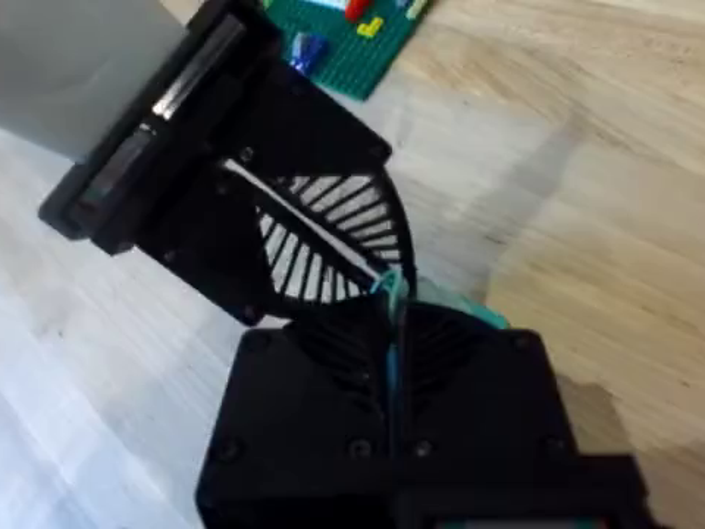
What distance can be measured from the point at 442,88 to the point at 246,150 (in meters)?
0.214

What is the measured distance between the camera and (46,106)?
15.7 cm

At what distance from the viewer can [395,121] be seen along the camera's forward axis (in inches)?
14.62

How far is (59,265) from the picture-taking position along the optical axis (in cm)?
46.1

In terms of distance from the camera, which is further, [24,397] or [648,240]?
[24,397]

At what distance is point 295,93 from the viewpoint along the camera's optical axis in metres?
0.193

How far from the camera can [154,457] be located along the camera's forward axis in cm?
35.2

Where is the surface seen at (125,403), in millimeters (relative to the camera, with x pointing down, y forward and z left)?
(94, 377, 153)

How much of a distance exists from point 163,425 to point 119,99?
24.7 centimetres

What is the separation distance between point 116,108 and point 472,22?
0.934 feet

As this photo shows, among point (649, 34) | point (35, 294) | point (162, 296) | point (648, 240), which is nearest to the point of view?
point (648, 240)

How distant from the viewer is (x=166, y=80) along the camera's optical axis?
17.6 cm

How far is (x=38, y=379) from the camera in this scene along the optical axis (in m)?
0.420

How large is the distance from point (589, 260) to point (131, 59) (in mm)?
233

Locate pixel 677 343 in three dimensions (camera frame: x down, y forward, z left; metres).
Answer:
(0.038, 0.250, -0.157)

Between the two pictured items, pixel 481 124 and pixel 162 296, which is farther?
pixel 162 296

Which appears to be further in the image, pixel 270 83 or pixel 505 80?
pixel 505 80

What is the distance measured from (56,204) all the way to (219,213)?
50 millimetres

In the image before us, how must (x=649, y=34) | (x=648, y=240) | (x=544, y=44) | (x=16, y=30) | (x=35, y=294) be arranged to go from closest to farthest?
(x=16, y=30) < (x=648, y=240) < (x=649, y=34) < (x=544, y=44) < (x=35, y=294)

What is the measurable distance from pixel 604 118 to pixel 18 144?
0.545 meters

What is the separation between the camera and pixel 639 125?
29.6cm

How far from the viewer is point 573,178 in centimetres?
30.1

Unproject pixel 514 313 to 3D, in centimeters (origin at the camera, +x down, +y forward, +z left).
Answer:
(2.7, 28.8, -8.8)
